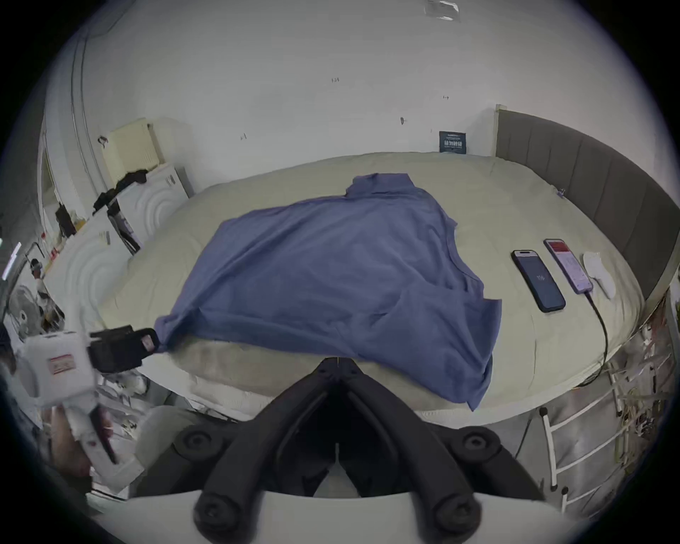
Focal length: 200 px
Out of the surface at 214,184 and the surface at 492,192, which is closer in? the surface at 492,192
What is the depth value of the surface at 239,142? Looks like 103.0 cm.
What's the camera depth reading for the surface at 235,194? That's 84.2 cm.
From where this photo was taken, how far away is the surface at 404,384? The camera is 21.3 cm from the surface at 404,384.
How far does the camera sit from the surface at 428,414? It's 17.9 cm away.
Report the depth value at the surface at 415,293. Its depth is about 28.1 cm.
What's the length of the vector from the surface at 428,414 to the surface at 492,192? Looks like 63.6 cm.
